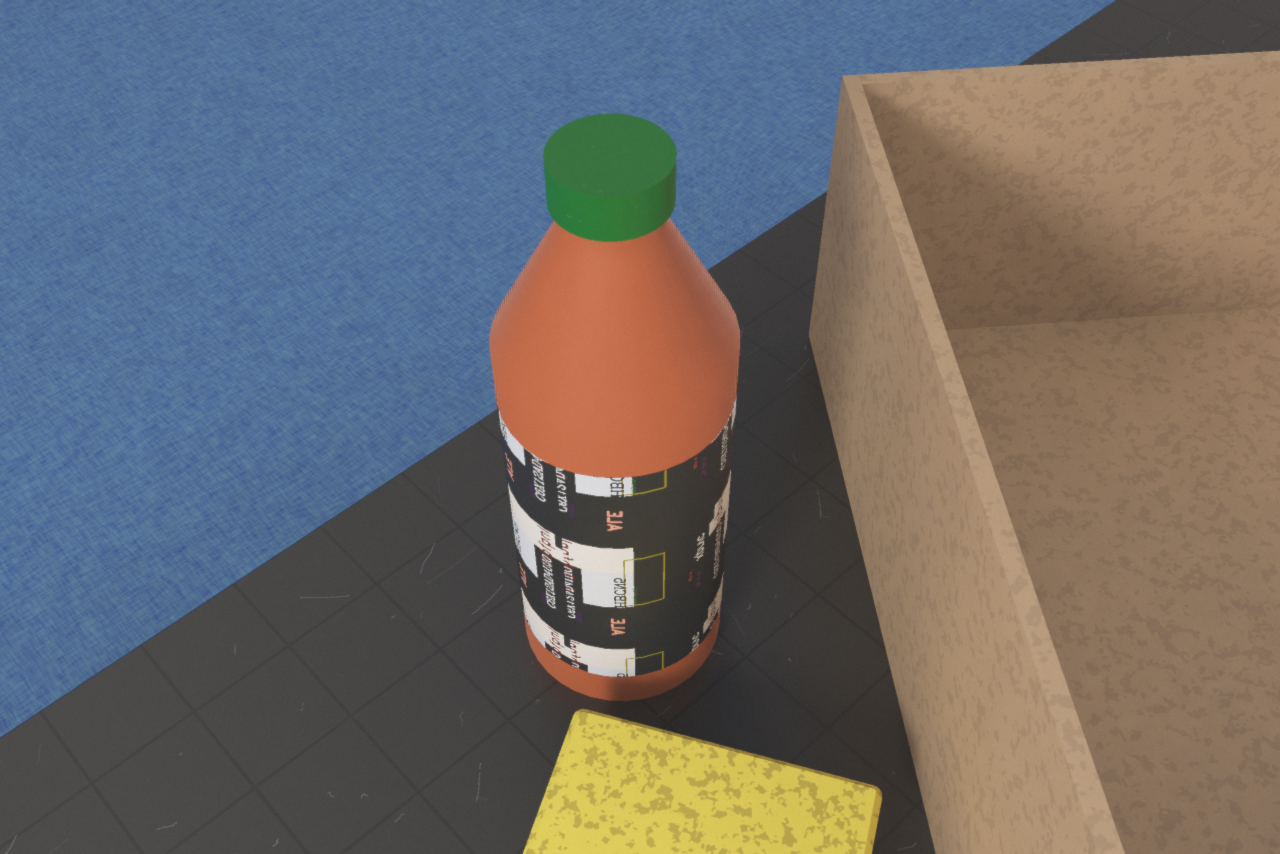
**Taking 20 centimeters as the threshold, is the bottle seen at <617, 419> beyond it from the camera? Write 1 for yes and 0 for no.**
1

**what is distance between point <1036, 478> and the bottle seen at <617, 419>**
21.4 centimeters

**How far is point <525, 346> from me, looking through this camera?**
32.1 centimeters

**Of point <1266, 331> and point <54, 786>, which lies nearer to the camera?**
point <54, 786>

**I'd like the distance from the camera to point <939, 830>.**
37.8 centimeters

